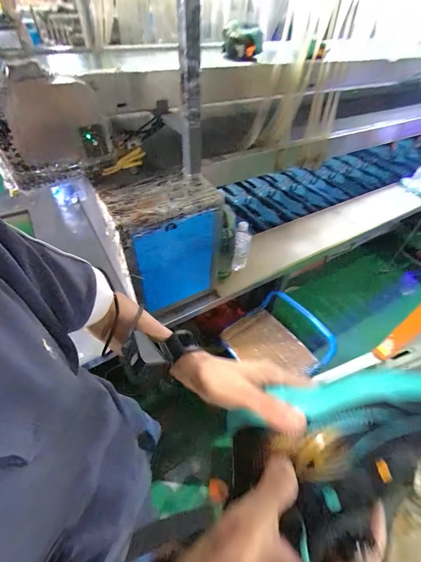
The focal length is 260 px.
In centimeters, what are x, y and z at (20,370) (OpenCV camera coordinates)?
(-15.3, 7.2, 21.0)

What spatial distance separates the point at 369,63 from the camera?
3.246ft

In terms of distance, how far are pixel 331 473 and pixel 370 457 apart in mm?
31

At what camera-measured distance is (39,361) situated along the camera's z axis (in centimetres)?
22.9

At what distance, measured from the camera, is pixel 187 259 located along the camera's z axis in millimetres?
848

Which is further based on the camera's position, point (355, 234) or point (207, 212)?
point (355, 234)

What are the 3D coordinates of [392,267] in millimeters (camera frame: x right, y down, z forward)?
(1398, -105, 1998)

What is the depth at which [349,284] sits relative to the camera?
1.905 m

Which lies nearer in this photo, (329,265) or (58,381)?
(58,381)

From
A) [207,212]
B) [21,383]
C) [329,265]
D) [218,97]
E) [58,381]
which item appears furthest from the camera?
[329,265]

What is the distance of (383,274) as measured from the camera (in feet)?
6.488

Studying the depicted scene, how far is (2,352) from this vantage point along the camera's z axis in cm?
19.8

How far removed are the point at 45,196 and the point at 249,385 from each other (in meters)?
1.546

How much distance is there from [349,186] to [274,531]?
1.824 meters

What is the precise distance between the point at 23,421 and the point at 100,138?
0.725 meters

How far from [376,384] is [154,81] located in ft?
2.977

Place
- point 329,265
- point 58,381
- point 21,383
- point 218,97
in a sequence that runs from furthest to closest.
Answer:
point 329,265 > point 218,97 > point 58,381 > point 21,383

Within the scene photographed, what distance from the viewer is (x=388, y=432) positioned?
192 millimetres

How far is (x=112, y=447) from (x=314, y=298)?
1793mm

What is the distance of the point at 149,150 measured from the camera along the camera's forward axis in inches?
32.12

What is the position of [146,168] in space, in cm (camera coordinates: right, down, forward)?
(-21.0, -36.8, 85.0)

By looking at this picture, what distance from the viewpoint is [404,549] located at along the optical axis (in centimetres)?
32.6

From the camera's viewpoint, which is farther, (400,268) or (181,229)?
(400,268)
